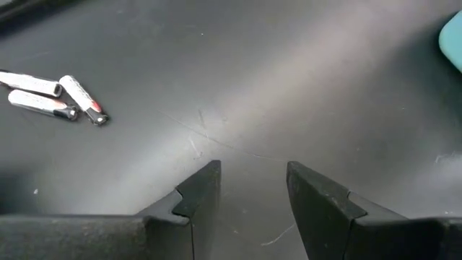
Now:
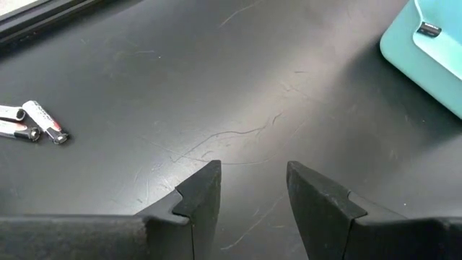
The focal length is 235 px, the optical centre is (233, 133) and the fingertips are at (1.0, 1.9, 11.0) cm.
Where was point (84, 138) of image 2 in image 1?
[121, 118]
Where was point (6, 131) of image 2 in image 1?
[43, 108]
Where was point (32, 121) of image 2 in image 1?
[69, 98]
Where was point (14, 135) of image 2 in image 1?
[53, 113]
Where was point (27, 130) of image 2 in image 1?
[66, 108]
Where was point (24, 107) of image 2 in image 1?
[62, 83]
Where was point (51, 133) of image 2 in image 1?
[91, 114]
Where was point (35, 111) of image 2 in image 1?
[74, 88]
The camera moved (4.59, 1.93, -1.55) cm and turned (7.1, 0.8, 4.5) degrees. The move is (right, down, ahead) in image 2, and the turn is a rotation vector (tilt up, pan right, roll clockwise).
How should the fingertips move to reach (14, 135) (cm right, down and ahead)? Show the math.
Same point in image 1: (53, 113)
Lens distortion: small
With the camera's turn undone = (53, 113) rotated by (-7.1, -0.8, -4.5) degrees = (48, 157)
Shift in x = 48 - 14 = 34 px
Pixels from centre = 48 - 233 = -185 px
Depth = (focal length * move right - pixels from centre * move ahead) / shift = (235 * 4.59 - (-185) * (-1.55)) / 34 = (1078.65 - 286.75) / 34 = 791.9 / 34 = 23.3 cm
Right of the camera: about -22.0 cm
Down from the camera: about 0.2 cm
Offset = (right, down, depth) - fingertips = (-22.0, 0.2, 23.3) - (1.0, 1.9, 11.0) = (-23.0, -1.7, 12.3) cm
Between the fingers? no
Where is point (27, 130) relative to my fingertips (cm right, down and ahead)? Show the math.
Same point in image 1: (66, 108)
Lens distortion: small
With the camera's turn undone = (66, 108) rotated by (-7.1, -0.8, -4.5) degrees = (61, 150)
Shift in x = 61 - 27 = 34 px
Pixels from centre = 61 - 233 = -172 px
Depth = (focal length * move right - pixels from centre * move ahead) / shift = (235 * 4.59 - (-172) * (-1.55)) / 34 = (1078.65 - 266.6) / 34 = 812.05 / 34 = 23.9 cm
Right of the camera: about -21.4 cm
Down from the camera: about -0.3 cm
Offset = (right, down, depth) - fingertips = (-21.4, -0.3, 23.9) - (1.0, 1.9, 11.0) = (-22.4, -2.2, 12.9) cm
Between the fingers? no
